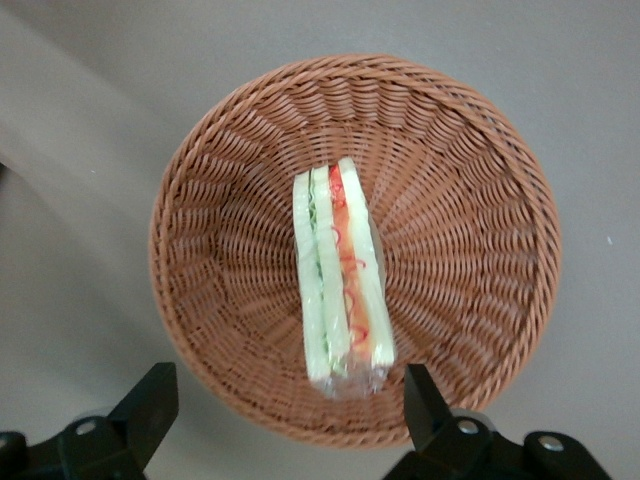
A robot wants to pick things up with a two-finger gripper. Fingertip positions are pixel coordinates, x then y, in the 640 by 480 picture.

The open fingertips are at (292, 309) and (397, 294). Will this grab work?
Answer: Yes

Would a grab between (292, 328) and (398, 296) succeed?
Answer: Yes

